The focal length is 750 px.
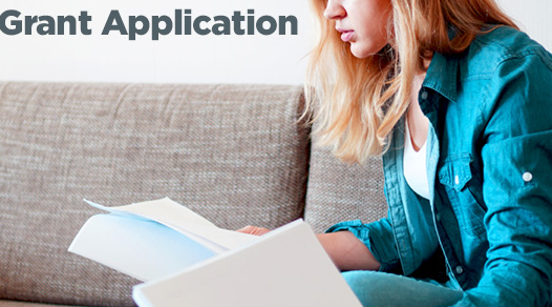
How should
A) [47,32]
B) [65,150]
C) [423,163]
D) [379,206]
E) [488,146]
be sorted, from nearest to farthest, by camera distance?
[488,146]
[423,163]
[379,206]
[65,150]
[47,32]

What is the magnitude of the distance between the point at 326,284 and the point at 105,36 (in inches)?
53.8

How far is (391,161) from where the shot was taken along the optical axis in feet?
3.88

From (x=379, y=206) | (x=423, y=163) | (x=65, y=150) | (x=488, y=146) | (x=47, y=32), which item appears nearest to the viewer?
(x=488, y=146)

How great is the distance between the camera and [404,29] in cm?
102

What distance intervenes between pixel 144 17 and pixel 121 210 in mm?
962

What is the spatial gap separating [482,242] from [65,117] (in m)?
1.01

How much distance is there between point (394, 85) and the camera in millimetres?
1114

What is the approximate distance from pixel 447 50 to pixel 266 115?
570 mm

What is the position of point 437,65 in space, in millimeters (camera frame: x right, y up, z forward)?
(215, 117, 991)

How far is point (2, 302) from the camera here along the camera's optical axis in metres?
1.62

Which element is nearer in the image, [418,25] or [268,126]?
[418,25]

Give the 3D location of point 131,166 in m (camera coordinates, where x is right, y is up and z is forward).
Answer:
(-0.30, -0.03, 1.56)

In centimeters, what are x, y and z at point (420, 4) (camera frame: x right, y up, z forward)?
(20, 20, 101)

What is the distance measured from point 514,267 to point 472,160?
7.0 inches

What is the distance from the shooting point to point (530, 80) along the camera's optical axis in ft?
2.88

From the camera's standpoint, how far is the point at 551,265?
2.63ft

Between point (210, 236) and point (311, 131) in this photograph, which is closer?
point (210, 236)

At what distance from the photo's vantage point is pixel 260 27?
1.76m

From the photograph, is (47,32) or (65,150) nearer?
(65,150)

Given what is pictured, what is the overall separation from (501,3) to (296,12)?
1.51 ft

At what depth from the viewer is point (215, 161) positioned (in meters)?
1.51

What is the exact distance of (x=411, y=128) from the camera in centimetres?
115
